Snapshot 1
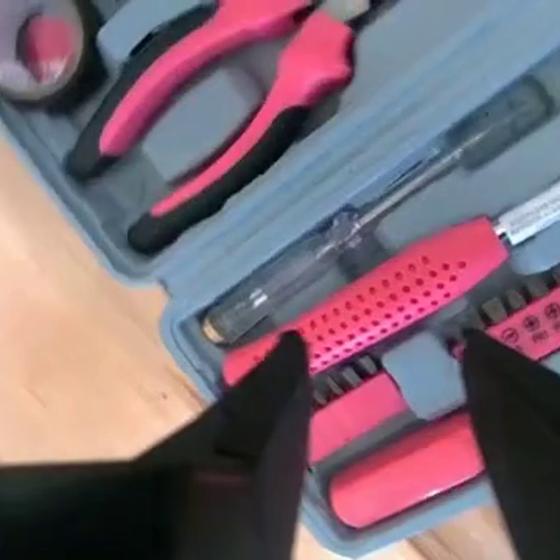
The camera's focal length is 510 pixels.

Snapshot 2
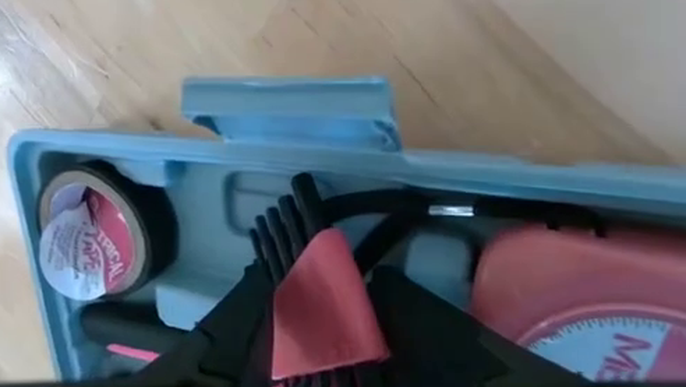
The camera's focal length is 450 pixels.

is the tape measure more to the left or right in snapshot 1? left
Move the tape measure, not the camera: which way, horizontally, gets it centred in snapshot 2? left
